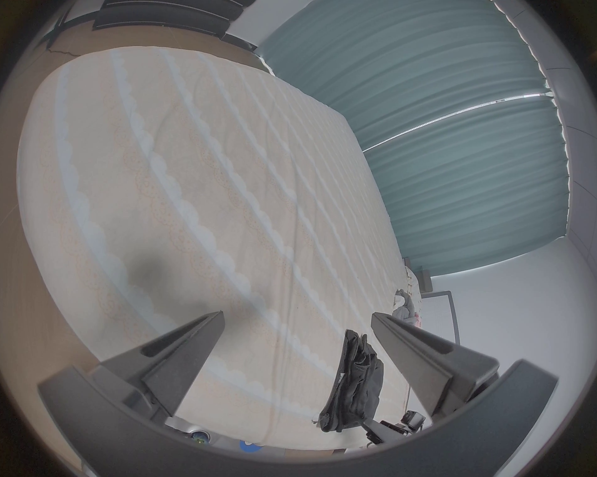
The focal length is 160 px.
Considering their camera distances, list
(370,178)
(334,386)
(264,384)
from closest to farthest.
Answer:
(264,384), (334,386), (370,178)

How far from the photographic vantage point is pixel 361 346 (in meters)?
0.304

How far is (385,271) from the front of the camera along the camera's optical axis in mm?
682

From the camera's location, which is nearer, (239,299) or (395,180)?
(239,299)

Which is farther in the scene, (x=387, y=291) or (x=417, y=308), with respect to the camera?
(x=417, y=308)

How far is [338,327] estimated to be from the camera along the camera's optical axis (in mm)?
284

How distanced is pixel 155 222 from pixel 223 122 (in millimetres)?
169

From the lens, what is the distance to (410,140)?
1127 mm

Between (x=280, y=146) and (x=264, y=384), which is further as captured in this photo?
(x=280, y=146)

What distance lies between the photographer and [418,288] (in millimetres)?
1324

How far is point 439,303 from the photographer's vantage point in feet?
4.537

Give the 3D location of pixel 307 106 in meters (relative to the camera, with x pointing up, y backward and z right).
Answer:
(0.472, -0.478, 0.032)

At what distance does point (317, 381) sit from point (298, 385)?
0.047 m

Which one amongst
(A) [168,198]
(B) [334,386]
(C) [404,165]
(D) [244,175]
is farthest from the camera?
(C) [404,165]

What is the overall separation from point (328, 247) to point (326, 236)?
24 millimetres

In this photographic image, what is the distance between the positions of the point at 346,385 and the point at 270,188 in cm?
37.7

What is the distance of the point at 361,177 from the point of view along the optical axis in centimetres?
75.9

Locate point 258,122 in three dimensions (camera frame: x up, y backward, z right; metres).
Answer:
(0.204, -0.244, -0.070)

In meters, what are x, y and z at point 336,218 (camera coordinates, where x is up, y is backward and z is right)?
(0.048, -0.385, 0.092)

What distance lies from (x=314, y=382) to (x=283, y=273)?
7.20 inches

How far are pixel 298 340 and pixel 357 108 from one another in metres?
1.725

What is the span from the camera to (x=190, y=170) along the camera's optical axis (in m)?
0.140

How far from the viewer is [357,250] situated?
447mm
